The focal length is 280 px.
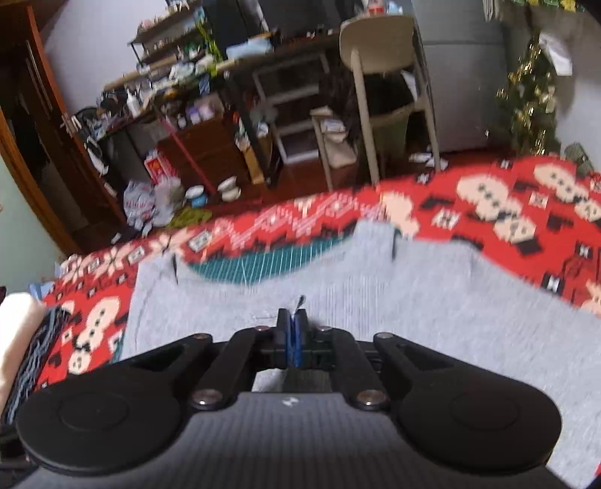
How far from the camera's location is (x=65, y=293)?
391 millimetres

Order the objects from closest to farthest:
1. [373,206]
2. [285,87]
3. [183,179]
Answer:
[373,206]
[285,87]
[183,179]

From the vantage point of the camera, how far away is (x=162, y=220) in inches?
68.07

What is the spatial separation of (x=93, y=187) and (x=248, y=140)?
137.8cm

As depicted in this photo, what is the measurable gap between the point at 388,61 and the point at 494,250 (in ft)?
2.543

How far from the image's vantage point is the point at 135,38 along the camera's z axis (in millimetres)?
1283

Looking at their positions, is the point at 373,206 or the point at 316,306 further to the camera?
the point at 373,206

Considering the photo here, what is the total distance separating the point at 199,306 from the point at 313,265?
109 mm

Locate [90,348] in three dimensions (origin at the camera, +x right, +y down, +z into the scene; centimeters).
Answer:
(-24.2, 12.3, 26.0)

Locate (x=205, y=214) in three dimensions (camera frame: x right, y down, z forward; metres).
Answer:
(-0.455, -0.177, 1.464)

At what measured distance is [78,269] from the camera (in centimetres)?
44.8

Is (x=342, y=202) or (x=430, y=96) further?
(x=430, y=96)

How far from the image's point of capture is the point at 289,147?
68.71 inches

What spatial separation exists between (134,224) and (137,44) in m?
1.351

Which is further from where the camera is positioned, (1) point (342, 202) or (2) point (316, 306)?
(1) point (342, 202)

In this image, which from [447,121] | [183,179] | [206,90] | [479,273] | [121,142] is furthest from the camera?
[121,142]

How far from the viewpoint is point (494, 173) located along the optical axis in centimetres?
27.6

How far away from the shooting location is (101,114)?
1.578m

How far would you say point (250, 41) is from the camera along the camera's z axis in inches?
41.98

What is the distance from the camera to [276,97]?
5.000 ft

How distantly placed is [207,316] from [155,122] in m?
1.704

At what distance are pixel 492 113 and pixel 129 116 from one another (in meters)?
2.199

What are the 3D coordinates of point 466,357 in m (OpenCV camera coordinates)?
(0.109, 0.067, 0.137)
